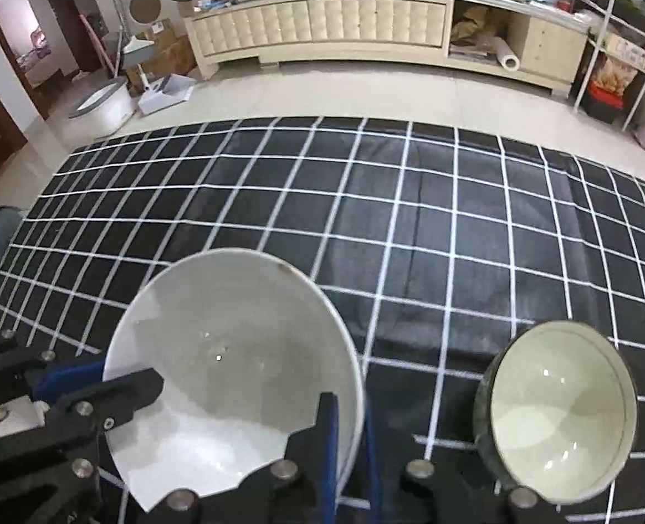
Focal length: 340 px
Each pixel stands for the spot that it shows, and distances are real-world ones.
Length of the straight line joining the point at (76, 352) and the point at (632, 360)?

49 cm

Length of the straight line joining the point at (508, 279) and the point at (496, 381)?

12 cm

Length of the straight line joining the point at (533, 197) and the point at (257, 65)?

160 cm

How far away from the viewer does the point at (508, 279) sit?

24 cm

